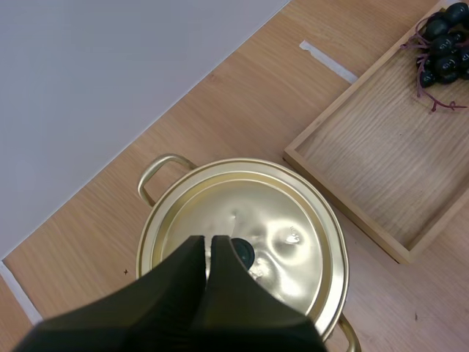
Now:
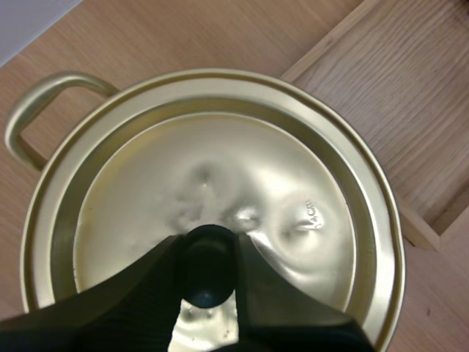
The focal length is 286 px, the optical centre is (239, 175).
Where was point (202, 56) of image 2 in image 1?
[238, 136]
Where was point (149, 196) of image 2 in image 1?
[205, 219]
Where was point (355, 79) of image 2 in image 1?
[340, 144]
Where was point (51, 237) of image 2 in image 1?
[154, 240]
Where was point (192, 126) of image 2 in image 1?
[229, 179]
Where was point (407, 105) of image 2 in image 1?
[381, 159]
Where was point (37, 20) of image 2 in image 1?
[144, 124]
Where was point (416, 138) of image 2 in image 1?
[390, 181]
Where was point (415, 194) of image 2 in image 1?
[393, 222]
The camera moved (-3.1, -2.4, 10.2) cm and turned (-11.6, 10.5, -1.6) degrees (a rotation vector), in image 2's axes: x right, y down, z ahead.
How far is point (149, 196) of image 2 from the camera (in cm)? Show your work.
Match in image 1: (205, 219)
Lens distortion: small
Without the rotation = (205, 219) rotated by (11.6, -10.5, 1.6) degrees = (150, 159)
Shift in y = 159 - 196 = -37 px
Pixels from centre = 159 - 175 = -16 px
Depth = (focal length * move down - pixels from centre * move ahead) / shift = (286 * (-2.4) - (-16) * 10.2) / (-37) = (-686.4 - (-163.2)) / (-37) = -523.2 / (-37) = 14.1 cm
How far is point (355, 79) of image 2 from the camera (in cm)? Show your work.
Match in image 1: (340, 144)
Lens distortion: small
Without the rotation = (340, 144) rotated by (11.6, -10.5, 1.6) degrees = (288, 88)
Shift in x = 288 - 355 = -67 px
Pixels from centre = 288 - 239 = 49 px
Depth = (focal length * move right - pixels from centre * move ahead) / shift = (286 * (-3.1) - 49 * 10.2) / (-67) = (-886.6 - 499.8) / (-67) = -1386.4 / (-67) = 20.7 cm
